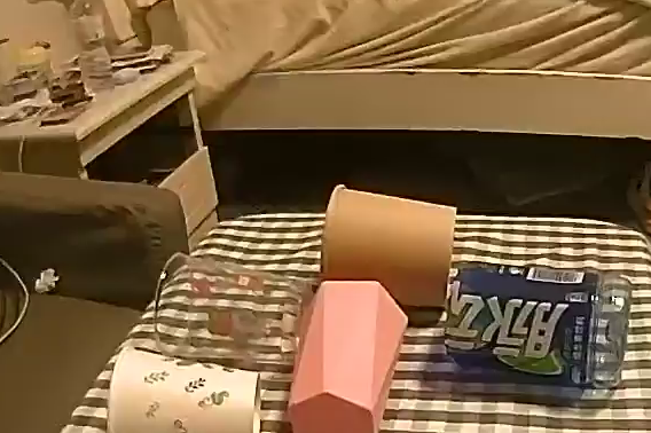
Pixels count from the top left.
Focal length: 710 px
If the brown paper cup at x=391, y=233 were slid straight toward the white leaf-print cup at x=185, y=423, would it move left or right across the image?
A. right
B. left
B

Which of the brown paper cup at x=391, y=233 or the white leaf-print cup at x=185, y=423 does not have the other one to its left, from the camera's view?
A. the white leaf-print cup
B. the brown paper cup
A

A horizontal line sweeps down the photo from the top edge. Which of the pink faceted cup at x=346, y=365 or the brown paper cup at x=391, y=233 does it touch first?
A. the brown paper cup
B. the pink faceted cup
A

